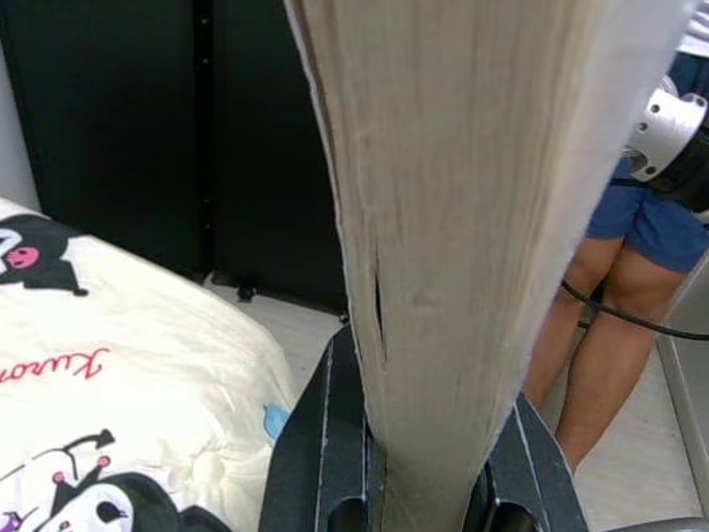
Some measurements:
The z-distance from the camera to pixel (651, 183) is 35.0 centimeters.
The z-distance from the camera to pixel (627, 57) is 4.9 centimeters.
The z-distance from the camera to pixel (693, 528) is 31.6 centimeters.
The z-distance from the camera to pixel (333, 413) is 7.4 centimeters.
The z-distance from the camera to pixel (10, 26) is 103.2 centimeters.
